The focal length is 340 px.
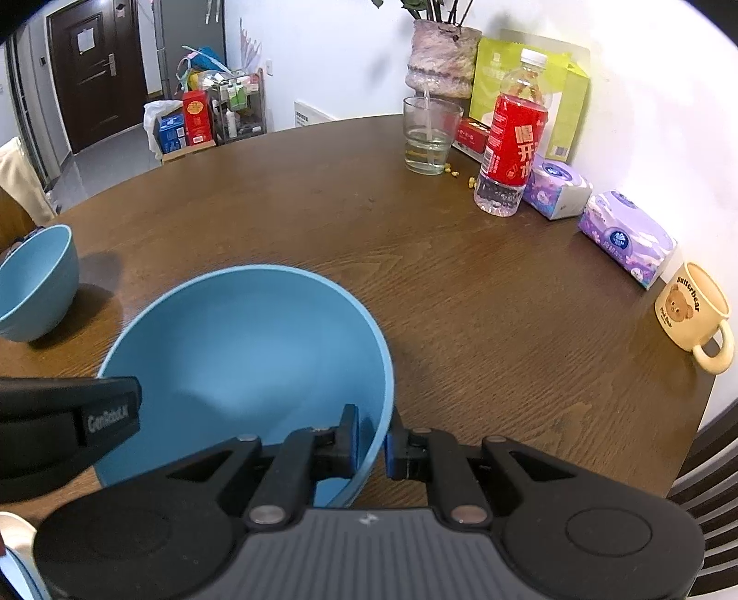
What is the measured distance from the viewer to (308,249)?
337mm

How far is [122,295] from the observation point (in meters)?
0.287

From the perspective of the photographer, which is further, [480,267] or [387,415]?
[480,267]

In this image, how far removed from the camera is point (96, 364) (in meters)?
0.236

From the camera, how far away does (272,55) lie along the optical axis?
122.9cm

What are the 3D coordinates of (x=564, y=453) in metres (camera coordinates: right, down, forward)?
(0.146, 0.091, 0.218)

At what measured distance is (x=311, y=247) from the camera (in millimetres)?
339

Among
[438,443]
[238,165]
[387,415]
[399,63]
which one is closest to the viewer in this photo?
[438,443]

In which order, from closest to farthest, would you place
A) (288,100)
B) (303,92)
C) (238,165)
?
(238,165), (303,92), (288,100)

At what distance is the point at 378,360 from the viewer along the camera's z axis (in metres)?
0.135

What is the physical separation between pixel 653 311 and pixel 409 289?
324 mm

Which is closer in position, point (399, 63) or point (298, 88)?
point (399, 63)

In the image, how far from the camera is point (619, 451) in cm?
21.8

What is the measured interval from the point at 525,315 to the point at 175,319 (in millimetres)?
285

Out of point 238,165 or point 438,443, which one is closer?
point 438,443

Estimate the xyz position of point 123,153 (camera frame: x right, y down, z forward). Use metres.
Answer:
(-2.520, -1.833, 2.454)

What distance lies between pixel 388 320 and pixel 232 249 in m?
0.183

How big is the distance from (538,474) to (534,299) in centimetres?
27.9

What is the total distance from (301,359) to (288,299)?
0.034 m

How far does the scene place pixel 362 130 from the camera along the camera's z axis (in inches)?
22.43

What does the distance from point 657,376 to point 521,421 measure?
0.191 meters

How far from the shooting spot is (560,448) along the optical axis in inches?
8.70

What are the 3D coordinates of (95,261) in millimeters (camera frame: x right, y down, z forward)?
(-343, -89, 318)
